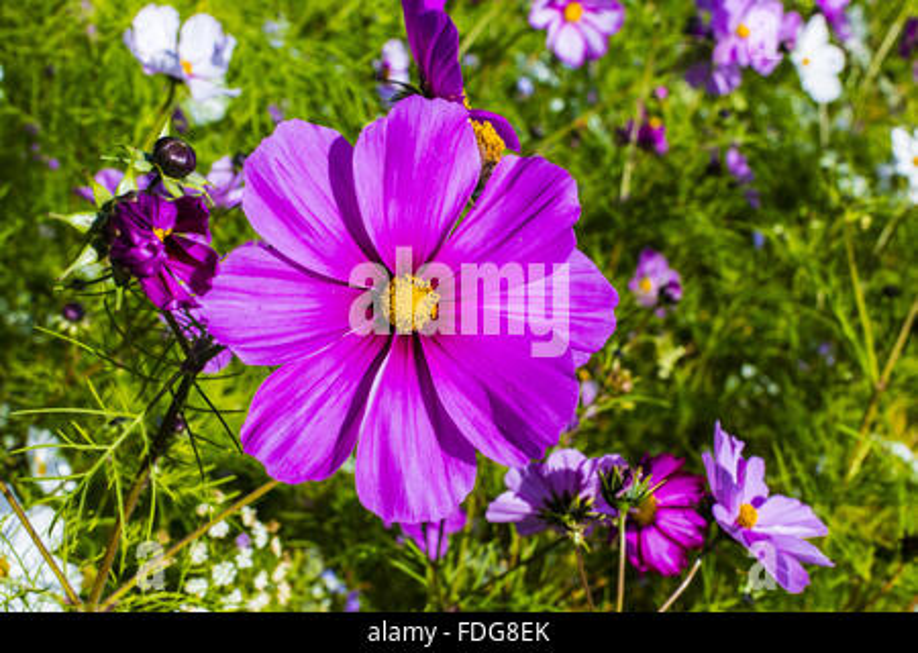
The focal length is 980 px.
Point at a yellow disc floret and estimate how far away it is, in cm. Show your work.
Location: (409, 303)
Opposite edges: (380, 298), (437, 307)
Apparent span = sqrt((437 - 380)^2 + (307 - 298)^2) = 58 px
True span ≈ 1.2 cm
Depth = focal length * true span / apparent span = 980 * 1.2 / 58 = 20.3 cm
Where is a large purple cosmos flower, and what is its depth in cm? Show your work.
Location: (406, 366)
Opposite edges: (378, 121), (427, 521)
Apparent span = sqrt((427 - 378)^2 + (521 - 121)^2) = 403 px
True span ≈ 8.2 cm
Depth = focal length * true span / apparent span = 980 * 8.2 / 403 = 19.9 cm
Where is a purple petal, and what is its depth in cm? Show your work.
Location: (411, 445)
Opposite edges: (396, 337), (421, 521)
Apparent span = sqrt((421 - 396)^2 + (521 - 337)^2) = 186 px
True span ≈ 3.8 cm
Depth = focal length * true span / apparent span = 980 * 3.8 / 186 = 20.0 cm
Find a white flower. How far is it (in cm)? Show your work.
Location: (819, 62)
Opposite edges: (812, 17), (825, 103)
Apparent span = sqrt((825 - 812)^2 + (103 - 17)^2) = 87 px
True span ≈ 5.3 cm
Depth = focal length * true span / apparent span = 980 * 5.3 / 87 = 59.7 cm
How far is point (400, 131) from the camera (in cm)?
19.5
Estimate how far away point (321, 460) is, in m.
0.194
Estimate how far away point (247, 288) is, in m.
0.190
